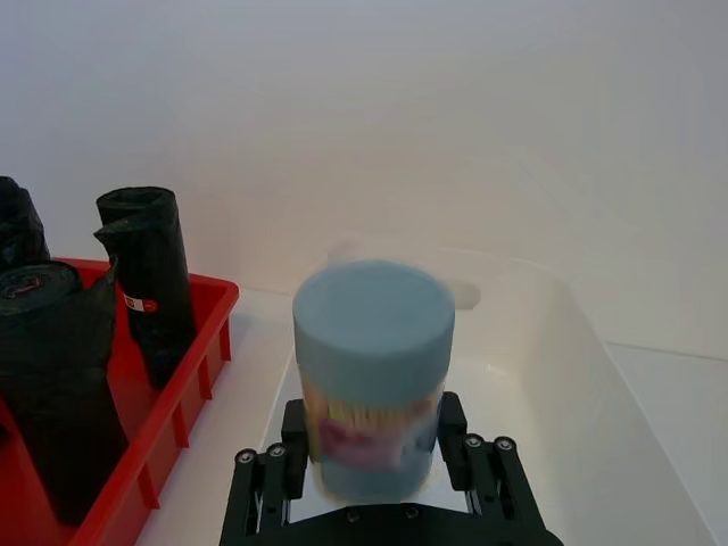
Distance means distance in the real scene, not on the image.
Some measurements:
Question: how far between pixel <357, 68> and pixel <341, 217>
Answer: about 13.8 centimeters

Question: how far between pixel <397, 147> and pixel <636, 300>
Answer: about 29.2 centimeters

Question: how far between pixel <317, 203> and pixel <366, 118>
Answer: about 9.5 centimeters

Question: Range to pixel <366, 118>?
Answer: about 39.2 centimeters

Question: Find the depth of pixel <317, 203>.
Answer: about 44.0 centimeters

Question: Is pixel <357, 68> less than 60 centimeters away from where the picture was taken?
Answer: yes

